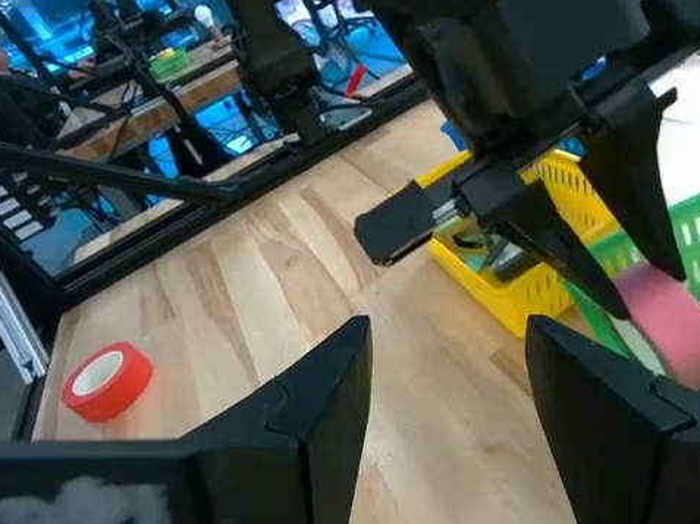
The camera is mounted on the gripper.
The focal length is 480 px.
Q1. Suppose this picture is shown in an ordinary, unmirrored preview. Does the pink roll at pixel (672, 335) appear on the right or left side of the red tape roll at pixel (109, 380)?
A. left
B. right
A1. B

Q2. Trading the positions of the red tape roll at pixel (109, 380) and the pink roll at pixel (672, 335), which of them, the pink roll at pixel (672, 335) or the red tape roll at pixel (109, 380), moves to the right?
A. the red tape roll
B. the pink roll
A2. A

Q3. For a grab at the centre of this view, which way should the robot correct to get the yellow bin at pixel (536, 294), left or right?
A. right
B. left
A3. A

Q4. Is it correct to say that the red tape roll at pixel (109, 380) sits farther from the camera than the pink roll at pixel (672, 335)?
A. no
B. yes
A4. B

